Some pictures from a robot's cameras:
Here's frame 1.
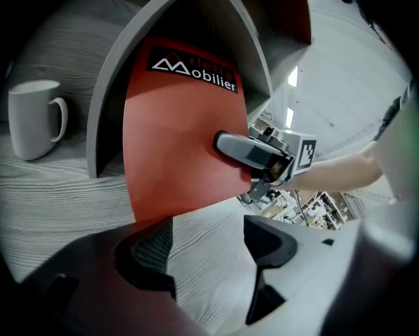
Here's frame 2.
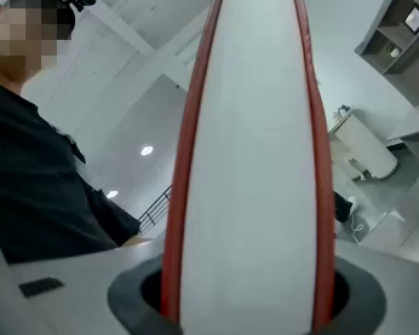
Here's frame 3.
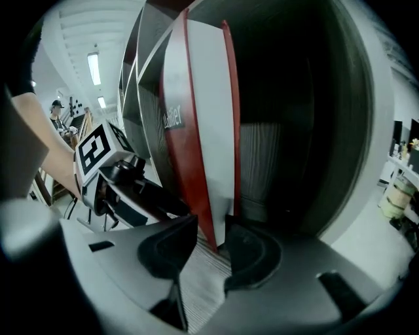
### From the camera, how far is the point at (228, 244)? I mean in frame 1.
0.150 metres

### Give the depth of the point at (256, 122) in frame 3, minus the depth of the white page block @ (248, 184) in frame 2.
0.097 metres

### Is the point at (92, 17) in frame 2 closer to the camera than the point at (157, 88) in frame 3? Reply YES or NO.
NO

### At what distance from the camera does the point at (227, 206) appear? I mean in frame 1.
0.238 metres

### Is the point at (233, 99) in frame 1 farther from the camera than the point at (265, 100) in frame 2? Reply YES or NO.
YES

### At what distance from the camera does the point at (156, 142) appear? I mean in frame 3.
0.186 metres

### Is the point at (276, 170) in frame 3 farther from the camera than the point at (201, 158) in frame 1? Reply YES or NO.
YES

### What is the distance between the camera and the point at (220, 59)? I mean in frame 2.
0.070 metres

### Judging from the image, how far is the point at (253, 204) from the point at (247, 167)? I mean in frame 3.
0.087 metres

